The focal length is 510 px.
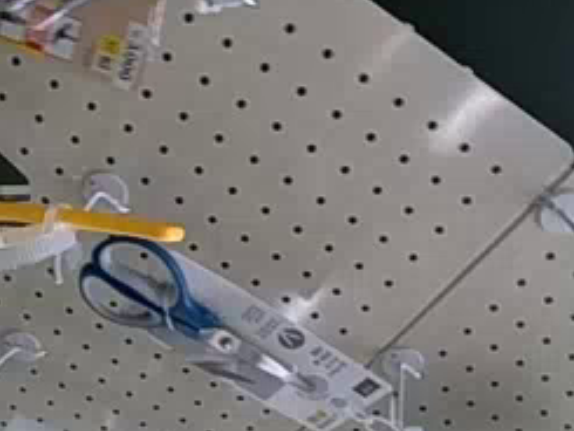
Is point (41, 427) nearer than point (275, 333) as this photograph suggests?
No

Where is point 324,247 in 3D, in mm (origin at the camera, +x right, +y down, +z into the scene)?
(27, 24, 395)

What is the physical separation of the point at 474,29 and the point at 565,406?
33.8 cm

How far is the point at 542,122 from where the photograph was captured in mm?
375

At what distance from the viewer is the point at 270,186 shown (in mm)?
370

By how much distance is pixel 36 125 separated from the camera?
345 mm

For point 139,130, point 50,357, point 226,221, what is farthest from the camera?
point 50,357

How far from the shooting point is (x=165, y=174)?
0.365 m

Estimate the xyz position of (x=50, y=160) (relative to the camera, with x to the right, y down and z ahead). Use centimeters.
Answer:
(-17.5, -4.1, 35.7)

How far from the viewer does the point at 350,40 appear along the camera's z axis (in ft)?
1.073

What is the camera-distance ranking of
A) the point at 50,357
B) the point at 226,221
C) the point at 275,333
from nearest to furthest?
the point at 275,333 → the point at 226,221 → the point at 50,357

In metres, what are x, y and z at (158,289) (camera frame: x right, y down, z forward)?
(-0.081, 0.046, 0.311)

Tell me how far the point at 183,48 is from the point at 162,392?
0.311m

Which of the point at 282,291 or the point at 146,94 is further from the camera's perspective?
the point at 282,291

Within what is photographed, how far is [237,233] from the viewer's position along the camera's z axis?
388 millimetres

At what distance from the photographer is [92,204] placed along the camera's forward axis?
36.8cm

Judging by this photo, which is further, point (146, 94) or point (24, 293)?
point (24, 293)

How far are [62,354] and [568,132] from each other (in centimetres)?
44.7

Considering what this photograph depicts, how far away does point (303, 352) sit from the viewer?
0.328 meters

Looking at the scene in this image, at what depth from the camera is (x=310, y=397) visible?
349mm

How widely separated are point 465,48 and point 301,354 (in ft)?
0.752

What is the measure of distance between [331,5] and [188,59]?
9.7 centimetres

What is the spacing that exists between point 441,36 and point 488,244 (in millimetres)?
157
